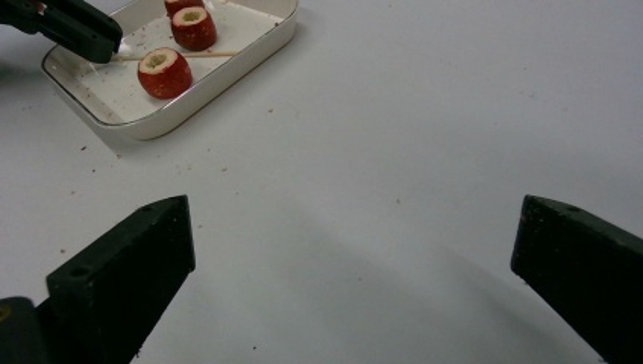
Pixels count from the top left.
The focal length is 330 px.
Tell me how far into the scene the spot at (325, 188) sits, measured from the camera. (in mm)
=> about 148 mm
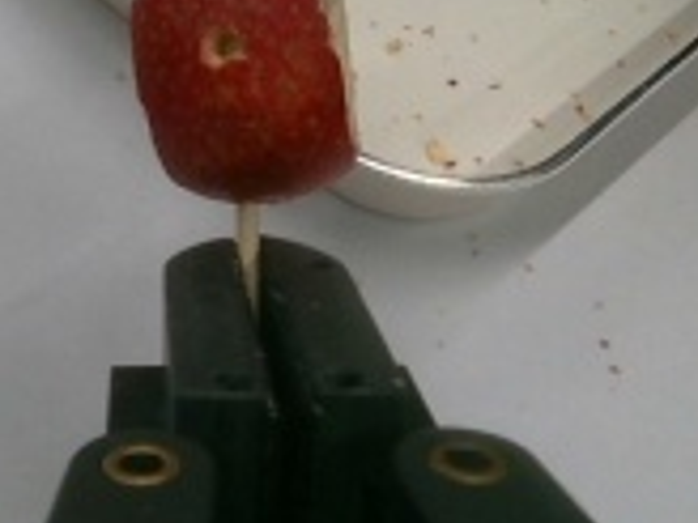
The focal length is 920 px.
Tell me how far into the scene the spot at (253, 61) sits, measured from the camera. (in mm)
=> about 76 mm
